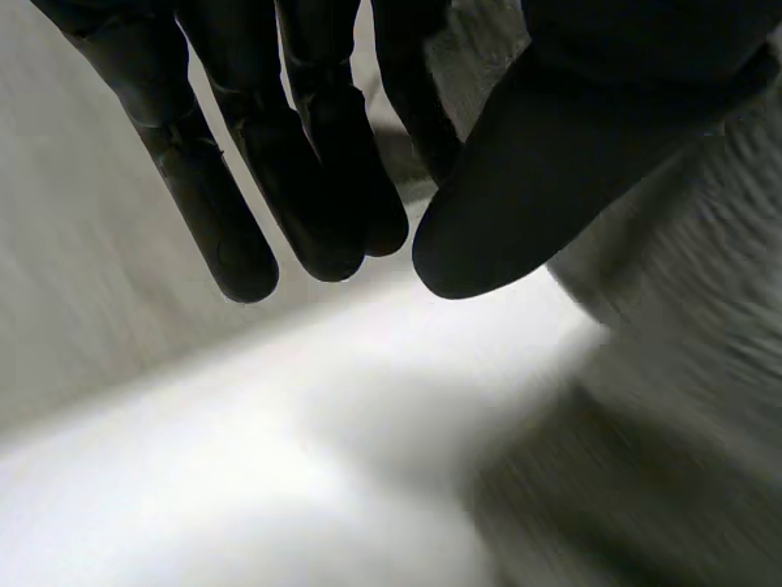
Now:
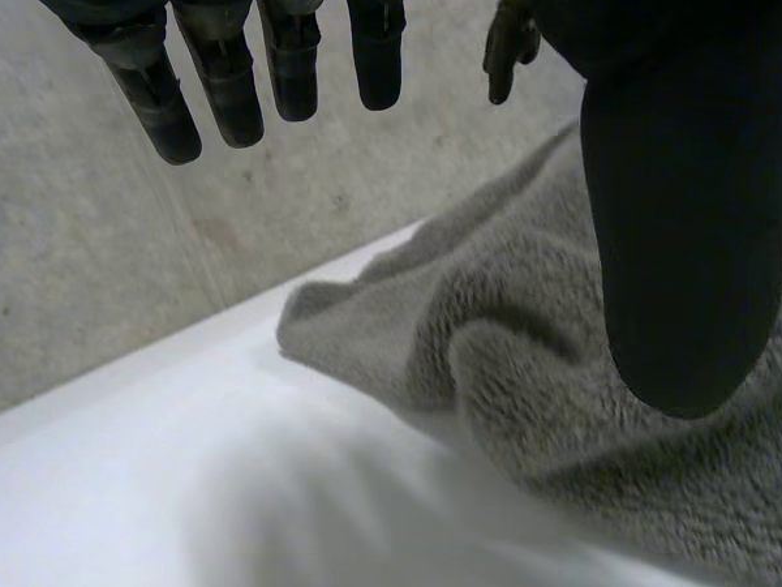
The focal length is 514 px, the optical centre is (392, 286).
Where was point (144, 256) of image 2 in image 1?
[65, 311]
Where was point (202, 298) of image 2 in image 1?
[128, 358]
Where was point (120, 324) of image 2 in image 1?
[29, 386]
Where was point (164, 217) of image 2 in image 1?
[93, 269]
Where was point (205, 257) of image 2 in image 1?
[135, 314]
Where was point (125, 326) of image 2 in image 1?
[35, 389]
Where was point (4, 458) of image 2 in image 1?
out of view
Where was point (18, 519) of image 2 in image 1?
out of view
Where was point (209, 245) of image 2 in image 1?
[141, 301]
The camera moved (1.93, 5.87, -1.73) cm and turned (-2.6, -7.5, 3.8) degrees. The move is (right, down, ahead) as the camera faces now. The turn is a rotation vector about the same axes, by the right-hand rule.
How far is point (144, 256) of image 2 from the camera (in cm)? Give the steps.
Same point in image 1: (65, 311)
Lens distortion: small
Without the rotation = (65, 311) rotated by (2.6, 7.5, -3.8) degrees = (155, 305)
Disparity in y = 305 - 256 = 49 px
Pixels from centre = 305 - 286 = 19 px
Depth = (focal length * move down - pixels from centre * move ahead) / disparity = (514 * 5.87 - 19 * (-1.73)) / 49 = (3017.18 - (-32.87)) / 49 = 3050.05 / 49 = 62.2 cm
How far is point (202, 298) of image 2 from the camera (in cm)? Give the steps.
Same point in image 1: (128, 358)
Lens distortion: small
Without the rotation = (128, 358) rotated by (2.6, 7.5, -3.8) degrees = (213, 345)
Disparity in y = 345 - 298 = 47 px
Pixels from centre = 345 - 286 = 59 px
Depth = (focal length * move down - pixels from centre * move ahead) / disparity = (514 * 5.87 - 59 * (-1.73)) / 47 = (3017.18 - (-102.07)) / 47 = 3119.25 / 47 = 66.4 cm
